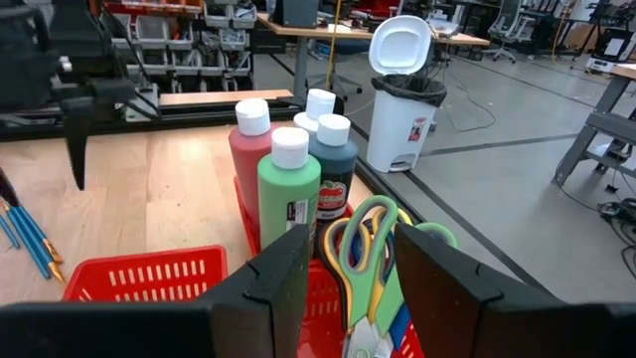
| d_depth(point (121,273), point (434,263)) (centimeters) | 18.8 |
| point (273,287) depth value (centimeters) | 6.4 |
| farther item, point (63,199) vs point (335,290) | point (63,199) |
